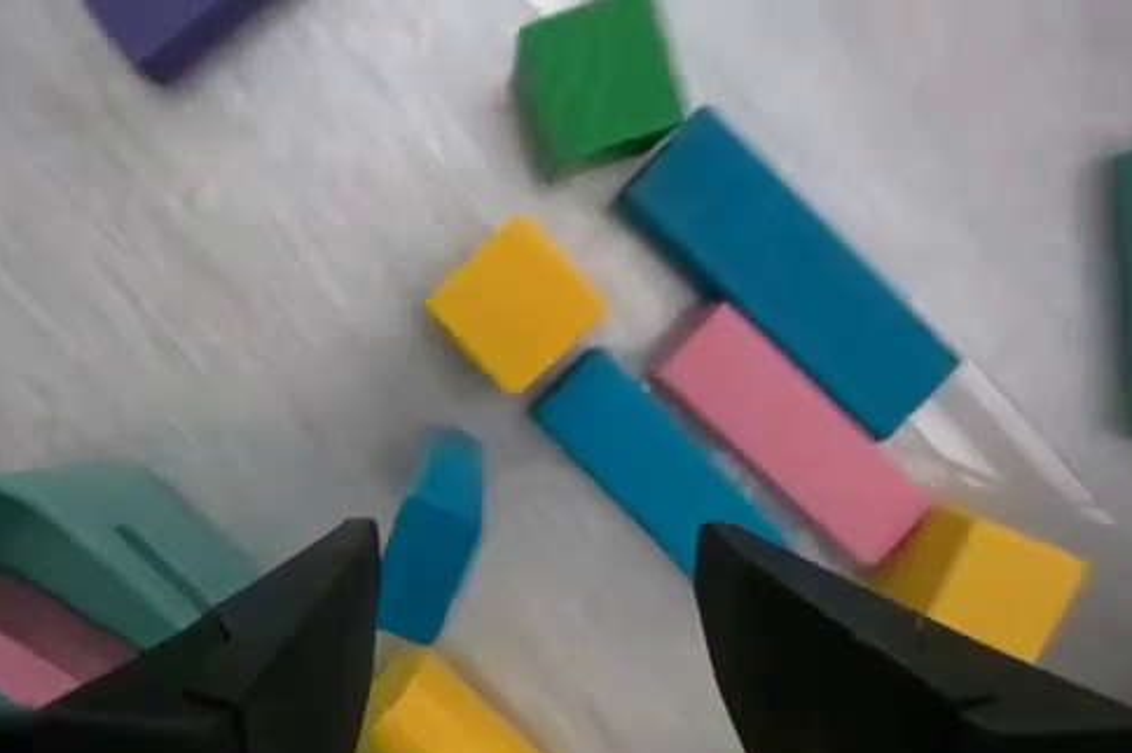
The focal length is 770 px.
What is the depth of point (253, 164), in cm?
19.7
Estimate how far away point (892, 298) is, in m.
0.185
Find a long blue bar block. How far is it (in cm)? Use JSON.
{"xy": [784, 267], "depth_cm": 18.4}
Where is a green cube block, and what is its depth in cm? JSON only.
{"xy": [597, 85], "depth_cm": 16.4}
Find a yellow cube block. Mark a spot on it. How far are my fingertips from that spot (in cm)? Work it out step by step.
Where the fingertips would meet: pixel (551, 552), depth ≈ 10.9 cm
Yellow cube block: pixel (518, 305), depth ≈ 17.0 cm
Forward = object depth - fingertip depth = 17.0 - 10.9 = 6.1 cm
Right of the fingertips ≈ -0.2 cm
Down from the fingertips ≈ -4.4 cm
Total distance = √(forward² + right² + down²) = √(6.1² + (-0.2)² + (-4.4)²) = 7.5 cm
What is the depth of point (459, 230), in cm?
19.8
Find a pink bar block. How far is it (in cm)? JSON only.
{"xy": [791, 431], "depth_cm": 18.9}
